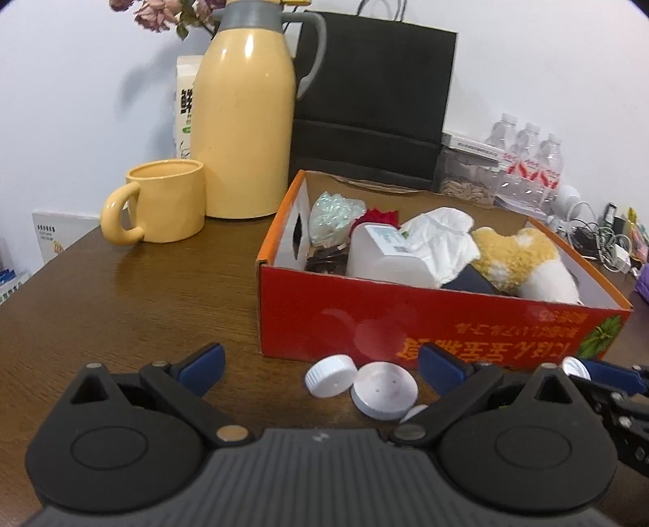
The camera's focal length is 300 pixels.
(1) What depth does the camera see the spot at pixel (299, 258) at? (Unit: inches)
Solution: 10.2 inches
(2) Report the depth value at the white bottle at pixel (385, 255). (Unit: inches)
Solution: 7.5 inches
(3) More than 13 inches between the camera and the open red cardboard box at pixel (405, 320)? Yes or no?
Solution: No
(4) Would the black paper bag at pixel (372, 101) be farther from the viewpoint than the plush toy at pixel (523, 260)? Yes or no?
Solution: Yes
